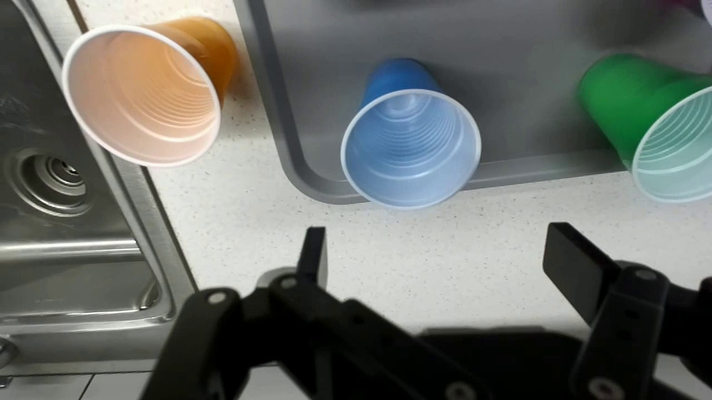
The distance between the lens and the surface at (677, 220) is 0.462 m.
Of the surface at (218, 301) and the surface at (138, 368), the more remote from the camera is the surface at (138, 368).
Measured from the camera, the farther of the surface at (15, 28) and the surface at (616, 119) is the surface at (15, 28).
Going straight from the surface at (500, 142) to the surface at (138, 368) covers 0.608 m.
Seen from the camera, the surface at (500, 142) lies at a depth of 0.398 m.
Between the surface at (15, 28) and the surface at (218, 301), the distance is 0.538 m.
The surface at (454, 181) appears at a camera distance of 0.289 m.
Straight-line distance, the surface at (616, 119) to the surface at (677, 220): 0.247 m.
